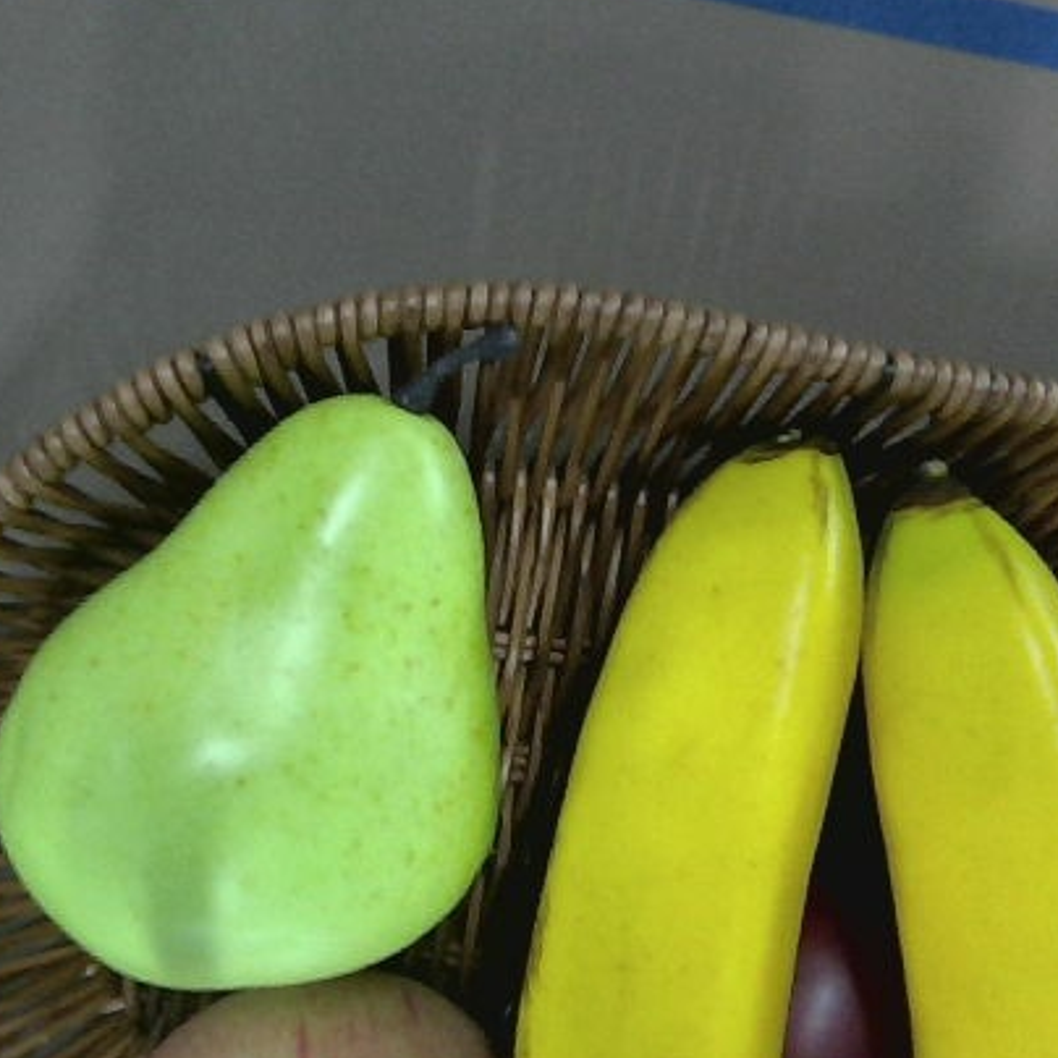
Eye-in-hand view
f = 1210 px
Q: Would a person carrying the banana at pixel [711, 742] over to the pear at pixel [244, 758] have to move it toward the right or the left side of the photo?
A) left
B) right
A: A
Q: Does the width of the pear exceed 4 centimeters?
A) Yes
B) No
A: A
